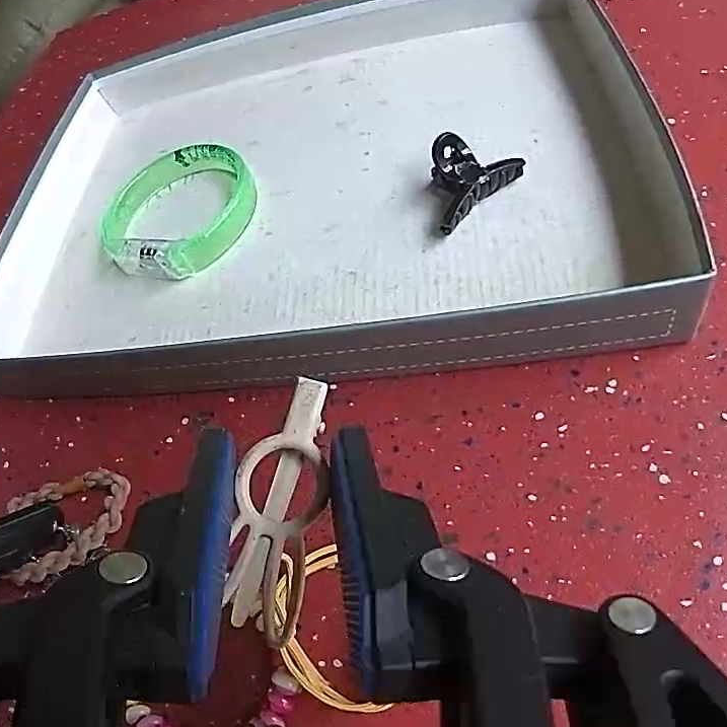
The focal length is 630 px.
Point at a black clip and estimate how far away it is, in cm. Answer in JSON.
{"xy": [454, 168], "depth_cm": 22.1}
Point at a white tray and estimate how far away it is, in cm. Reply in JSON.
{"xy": [342, 279], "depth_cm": 23.5}
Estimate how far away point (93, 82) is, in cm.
36.4
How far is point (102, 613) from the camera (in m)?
0.07
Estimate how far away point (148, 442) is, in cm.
22.7
